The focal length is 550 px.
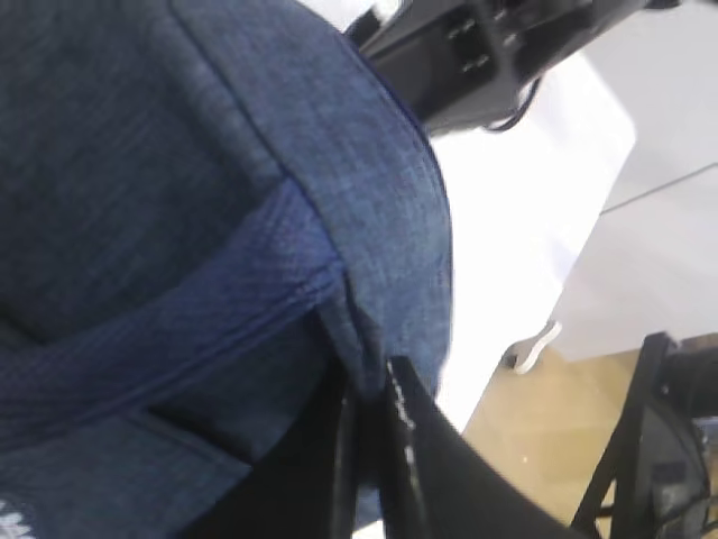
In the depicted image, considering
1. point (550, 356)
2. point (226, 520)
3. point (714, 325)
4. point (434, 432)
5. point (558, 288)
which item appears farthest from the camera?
point (550, 356)

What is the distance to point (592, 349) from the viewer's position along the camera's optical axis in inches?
60.93

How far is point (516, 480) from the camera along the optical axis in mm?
1426

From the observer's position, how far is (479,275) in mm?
469

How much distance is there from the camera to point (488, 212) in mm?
501

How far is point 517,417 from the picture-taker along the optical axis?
149.7cm

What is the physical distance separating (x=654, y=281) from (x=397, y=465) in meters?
1.349

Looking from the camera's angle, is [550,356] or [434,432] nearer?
[434,432]

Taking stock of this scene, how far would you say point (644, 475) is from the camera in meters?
0.545

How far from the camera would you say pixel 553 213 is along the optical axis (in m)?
0.560

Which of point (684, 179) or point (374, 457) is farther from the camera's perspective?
point (684, 179)

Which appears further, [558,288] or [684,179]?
[684,179]

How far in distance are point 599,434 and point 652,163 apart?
3.163ft

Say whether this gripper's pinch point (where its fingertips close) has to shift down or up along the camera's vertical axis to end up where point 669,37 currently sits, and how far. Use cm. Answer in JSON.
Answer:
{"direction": "up", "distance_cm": 36.2}

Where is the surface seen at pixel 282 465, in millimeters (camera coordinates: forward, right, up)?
(77, -11, -30)

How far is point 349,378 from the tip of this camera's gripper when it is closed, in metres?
0.022

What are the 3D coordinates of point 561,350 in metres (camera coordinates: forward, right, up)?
(1.611, 0.587, -0.290)

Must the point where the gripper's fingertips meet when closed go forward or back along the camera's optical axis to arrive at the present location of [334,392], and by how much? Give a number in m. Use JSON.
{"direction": "back", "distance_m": 0.022}

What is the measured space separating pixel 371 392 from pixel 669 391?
58.3 cm

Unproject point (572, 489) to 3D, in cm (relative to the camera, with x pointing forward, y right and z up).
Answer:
(152.8, 58.5, -65.2)

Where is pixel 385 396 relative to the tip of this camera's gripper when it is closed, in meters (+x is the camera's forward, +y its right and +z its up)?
(-0.021, 0.002, 0.009)

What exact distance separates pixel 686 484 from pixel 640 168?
66.3cm

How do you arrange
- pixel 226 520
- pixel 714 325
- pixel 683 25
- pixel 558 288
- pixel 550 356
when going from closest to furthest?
pixel 226 520
pixel 558 288
pixel 683 25
pixel 714 325
pixel 550 356

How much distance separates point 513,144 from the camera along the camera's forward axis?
55.4 centimetres

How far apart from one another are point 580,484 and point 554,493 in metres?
0.115

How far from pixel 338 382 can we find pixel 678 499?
23.35 inches

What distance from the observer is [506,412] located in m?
1.480
